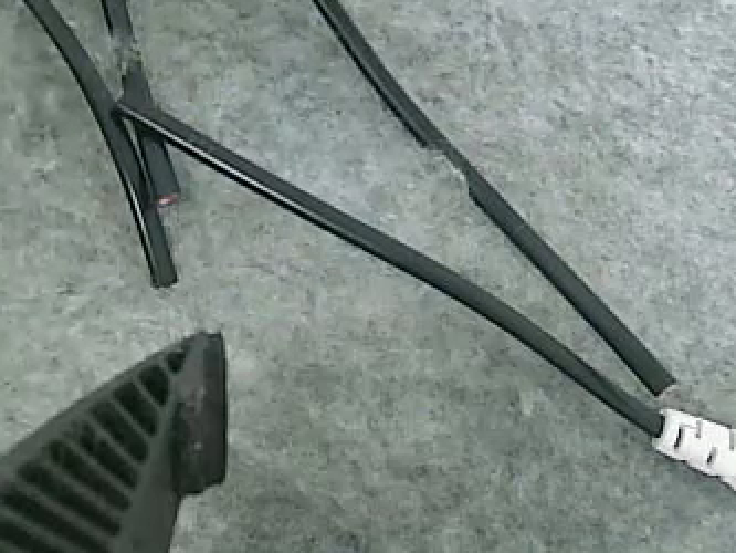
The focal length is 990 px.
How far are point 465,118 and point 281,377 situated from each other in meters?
0.083

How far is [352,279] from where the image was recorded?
21.1 cm

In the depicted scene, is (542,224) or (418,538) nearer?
(418,538)

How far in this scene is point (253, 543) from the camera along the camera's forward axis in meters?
0.182

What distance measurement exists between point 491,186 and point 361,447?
0.071 m

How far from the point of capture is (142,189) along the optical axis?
0.660 feet

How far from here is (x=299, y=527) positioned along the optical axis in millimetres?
186

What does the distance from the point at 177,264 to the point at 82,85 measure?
1.73 inches

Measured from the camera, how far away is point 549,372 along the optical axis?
21.6 centimetres

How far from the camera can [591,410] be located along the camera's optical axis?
21.5 cm

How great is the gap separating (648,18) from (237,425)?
16.4cm

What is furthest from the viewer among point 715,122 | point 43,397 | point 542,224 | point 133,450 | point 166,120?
point 715,122

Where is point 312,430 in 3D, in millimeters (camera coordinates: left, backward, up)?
(11, -195, -29)

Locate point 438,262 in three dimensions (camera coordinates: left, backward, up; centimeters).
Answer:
(-1.5, -21.9, 0.3)

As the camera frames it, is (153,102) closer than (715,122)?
Yes

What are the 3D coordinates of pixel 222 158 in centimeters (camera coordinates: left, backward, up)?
(3.1, -20.6, 2.5)

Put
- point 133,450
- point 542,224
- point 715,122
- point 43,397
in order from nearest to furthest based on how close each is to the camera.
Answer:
1. point 133,450
2. point 43,397
3. point 542,224
4. point 715,122

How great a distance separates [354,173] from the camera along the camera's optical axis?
224 mm

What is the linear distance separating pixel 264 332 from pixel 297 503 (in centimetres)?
3.4

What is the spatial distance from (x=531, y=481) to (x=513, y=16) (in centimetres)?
12.2

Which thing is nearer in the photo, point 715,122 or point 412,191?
point 412,191

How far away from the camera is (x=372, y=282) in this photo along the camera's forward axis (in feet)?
0.698

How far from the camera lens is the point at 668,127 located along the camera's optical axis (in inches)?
10.14
